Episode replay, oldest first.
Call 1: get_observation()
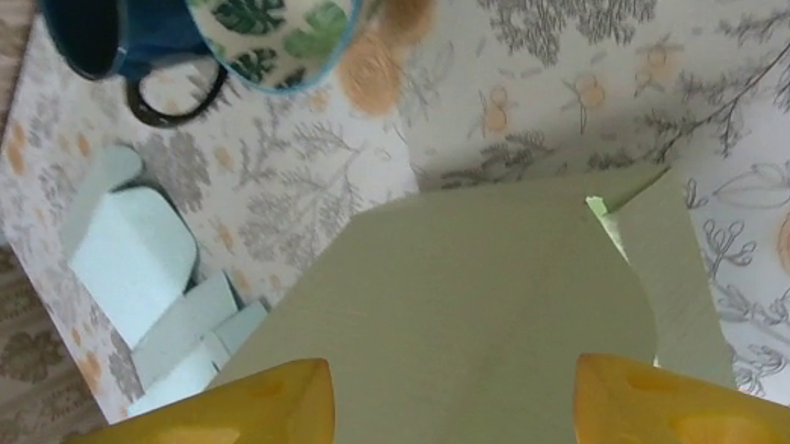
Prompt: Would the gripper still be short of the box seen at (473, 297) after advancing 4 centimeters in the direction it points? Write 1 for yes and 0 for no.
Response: 1

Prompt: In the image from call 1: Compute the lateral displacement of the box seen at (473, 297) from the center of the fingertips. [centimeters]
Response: Probably 0.7 centimeters to the right.

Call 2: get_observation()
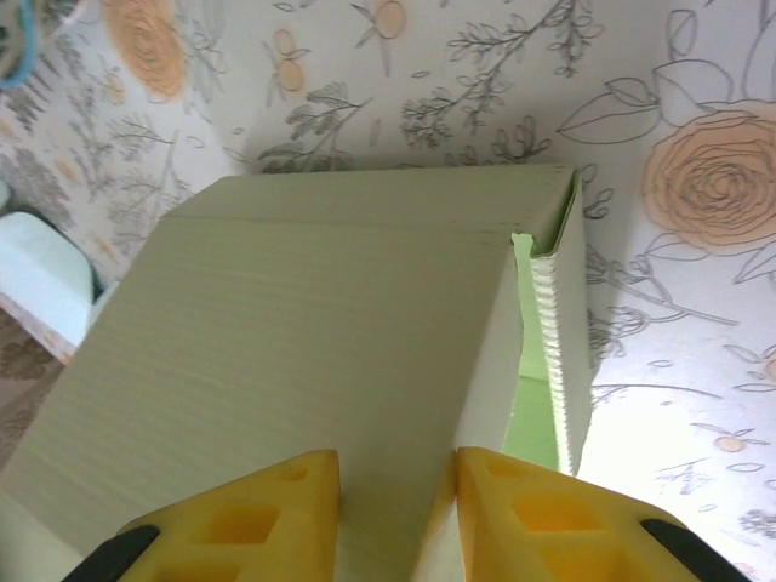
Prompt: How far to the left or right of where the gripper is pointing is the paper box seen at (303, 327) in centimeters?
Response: From here, 2.4 centimeters to the left.

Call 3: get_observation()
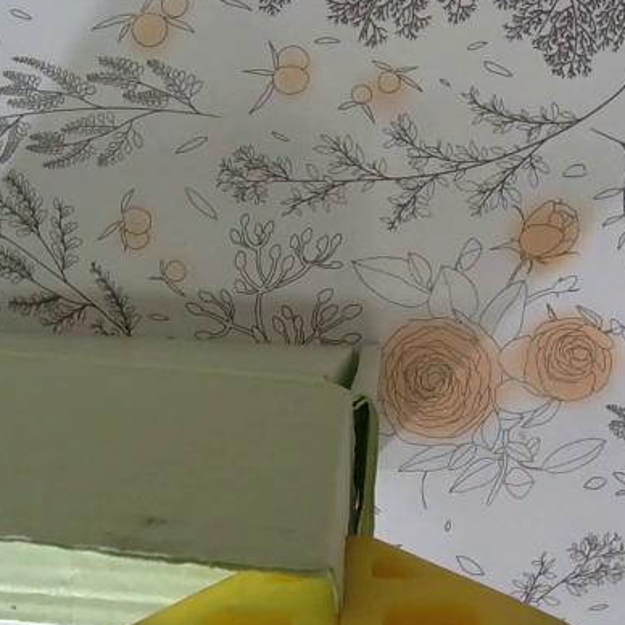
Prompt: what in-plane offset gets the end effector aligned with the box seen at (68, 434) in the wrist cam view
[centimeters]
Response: 4.0 centimeters to the left and 1.9 centimeters up to line up with the box seen at (68, 434).

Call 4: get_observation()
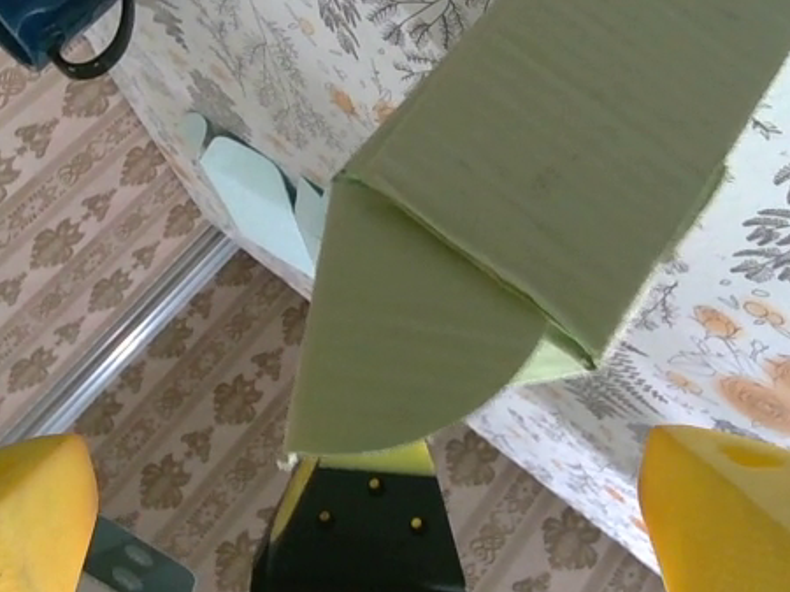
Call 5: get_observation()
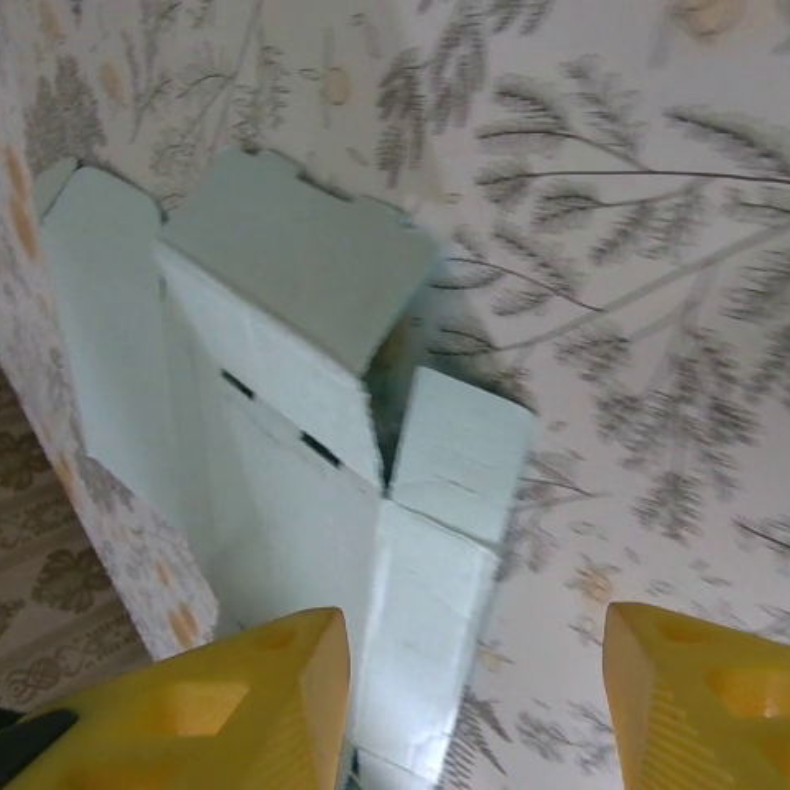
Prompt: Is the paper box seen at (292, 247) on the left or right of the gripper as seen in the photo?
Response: Easy: left.

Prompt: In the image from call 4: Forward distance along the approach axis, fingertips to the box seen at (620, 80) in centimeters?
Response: 3.0 centimeters more.

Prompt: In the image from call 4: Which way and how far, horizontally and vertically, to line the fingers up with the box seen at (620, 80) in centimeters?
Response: 3.8 centimeters to the right and 4.5 centimeters up should do it.

